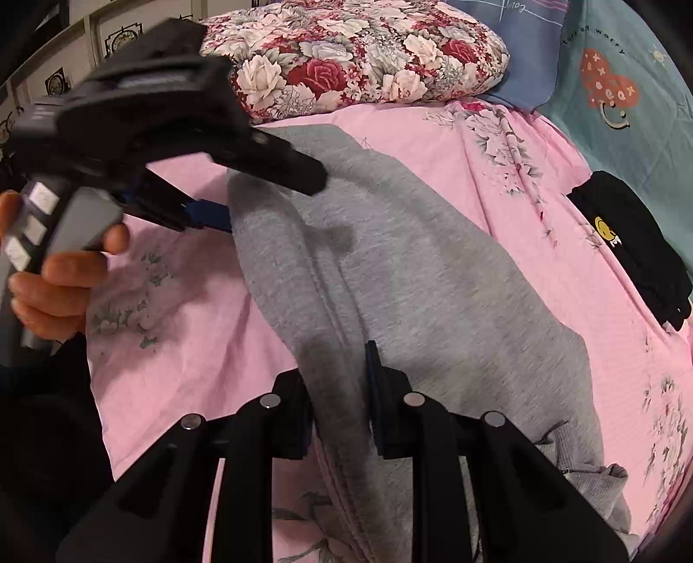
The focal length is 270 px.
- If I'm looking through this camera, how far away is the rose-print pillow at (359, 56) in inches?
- Maybe 10.9 in.
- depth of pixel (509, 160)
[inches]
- Around 11.9 in.
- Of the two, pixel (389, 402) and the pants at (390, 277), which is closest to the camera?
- Pixel (389, 402) is closer.
